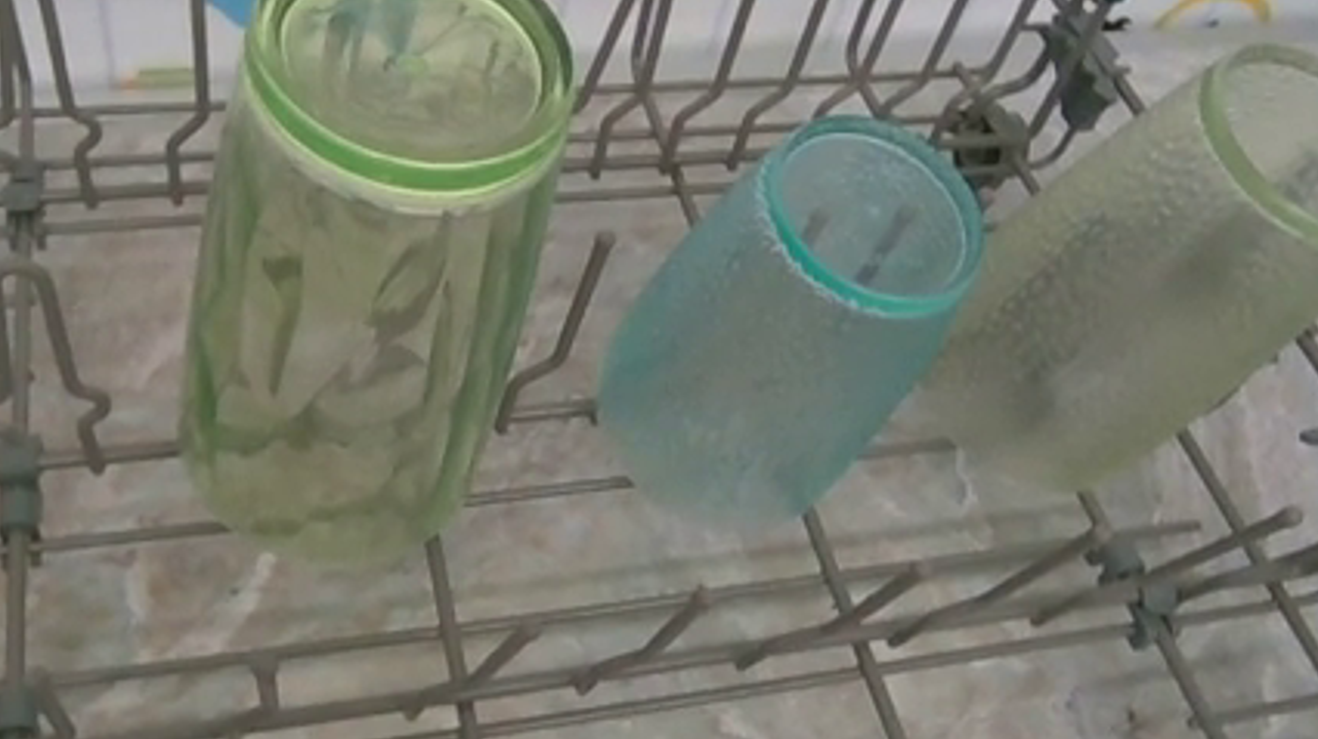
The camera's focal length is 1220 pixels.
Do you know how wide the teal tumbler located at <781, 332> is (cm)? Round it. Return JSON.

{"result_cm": 6}

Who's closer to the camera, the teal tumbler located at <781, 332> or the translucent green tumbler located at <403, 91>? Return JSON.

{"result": "translucent green tumbler"}

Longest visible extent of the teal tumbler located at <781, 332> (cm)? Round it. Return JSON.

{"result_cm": 11}

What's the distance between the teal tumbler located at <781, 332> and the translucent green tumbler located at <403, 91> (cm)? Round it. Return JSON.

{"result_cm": 11}

